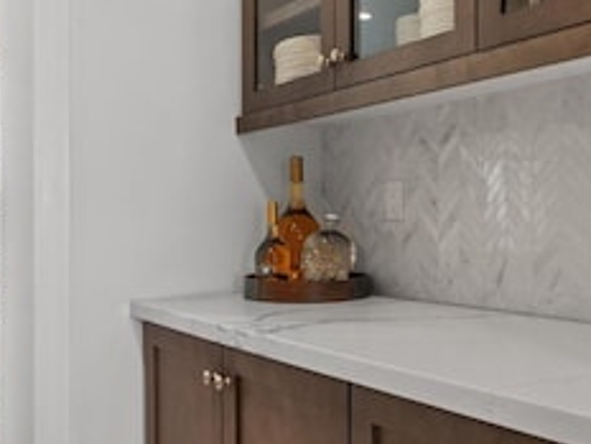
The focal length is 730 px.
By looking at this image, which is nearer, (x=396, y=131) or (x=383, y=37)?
(x=383, y=37)

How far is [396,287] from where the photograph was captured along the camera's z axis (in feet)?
6.56

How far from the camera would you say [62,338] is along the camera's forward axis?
6.39ft

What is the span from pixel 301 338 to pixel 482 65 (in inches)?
23.6

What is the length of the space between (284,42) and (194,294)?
2.42 ft

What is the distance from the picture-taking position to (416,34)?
1514 mm

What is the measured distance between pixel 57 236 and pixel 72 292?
167 millimetres

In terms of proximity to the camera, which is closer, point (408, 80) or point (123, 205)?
point (408, 80)

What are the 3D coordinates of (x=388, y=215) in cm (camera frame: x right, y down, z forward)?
(27, -2, 203)

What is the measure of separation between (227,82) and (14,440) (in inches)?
78.5

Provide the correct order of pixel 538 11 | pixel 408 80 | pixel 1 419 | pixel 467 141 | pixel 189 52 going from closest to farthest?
pixel 538 11 → pixel 408 80 → pixel 467 141 → pixel 189 52 → pixel 1 419

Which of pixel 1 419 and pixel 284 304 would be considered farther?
pixel 1 419

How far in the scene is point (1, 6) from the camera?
10.7 ft

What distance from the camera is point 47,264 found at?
2044 millimetres

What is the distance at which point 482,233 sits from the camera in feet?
5.64

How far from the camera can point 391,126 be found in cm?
201

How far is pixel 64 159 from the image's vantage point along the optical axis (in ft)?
6.35

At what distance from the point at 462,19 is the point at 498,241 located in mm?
559

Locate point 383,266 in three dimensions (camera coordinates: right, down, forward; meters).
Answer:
(0.26, 0.13, 2.05)

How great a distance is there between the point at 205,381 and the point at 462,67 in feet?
2.85

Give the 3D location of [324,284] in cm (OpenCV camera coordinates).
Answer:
(8, 16, 187)

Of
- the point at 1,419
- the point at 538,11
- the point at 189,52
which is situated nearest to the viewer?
the point at 538,11

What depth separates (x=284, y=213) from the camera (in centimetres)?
213
